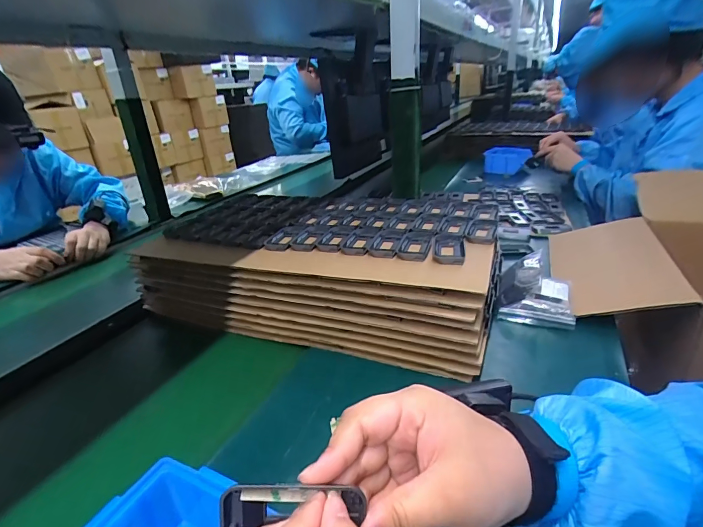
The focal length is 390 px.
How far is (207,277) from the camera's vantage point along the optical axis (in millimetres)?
531

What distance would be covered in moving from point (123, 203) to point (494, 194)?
0.98 meters

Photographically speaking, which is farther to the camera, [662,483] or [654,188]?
[654,188]

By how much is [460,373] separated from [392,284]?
0.411 ft

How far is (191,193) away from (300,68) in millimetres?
1578

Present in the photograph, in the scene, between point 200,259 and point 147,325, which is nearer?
point 200,259

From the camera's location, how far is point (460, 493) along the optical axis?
20.3 cm

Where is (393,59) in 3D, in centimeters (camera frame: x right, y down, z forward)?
(7.3, -35.0, 66.4)

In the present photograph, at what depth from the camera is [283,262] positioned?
50.2 cm

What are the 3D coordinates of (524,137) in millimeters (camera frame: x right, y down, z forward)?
(603, -437, 1346)

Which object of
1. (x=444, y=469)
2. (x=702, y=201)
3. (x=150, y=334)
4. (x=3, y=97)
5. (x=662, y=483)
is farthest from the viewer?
(x=3, y=97)

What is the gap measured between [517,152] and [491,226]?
2.662ft

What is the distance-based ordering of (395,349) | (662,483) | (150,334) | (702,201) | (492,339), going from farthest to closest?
(702,201)
(150,334)
(492,339)
(395,349)
(662,483)

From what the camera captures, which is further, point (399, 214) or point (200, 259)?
point (399, 214)

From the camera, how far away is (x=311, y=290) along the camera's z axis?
47.0cm

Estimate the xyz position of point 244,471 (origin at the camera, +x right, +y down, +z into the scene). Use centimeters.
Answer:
(-9.2, 18.0, 33.5)

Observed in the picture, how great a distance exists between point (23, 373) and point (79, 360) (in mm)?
60

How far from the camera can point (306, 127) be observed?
2262 mm

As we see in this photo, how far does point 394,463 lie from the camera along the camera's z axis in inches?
9.37

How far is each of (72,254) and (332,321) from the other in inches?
26.23

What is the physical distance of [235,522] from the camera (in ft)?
0.68

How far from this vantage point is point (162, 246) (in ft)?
1.92

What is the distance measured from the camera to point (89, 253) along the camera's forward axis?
845mm
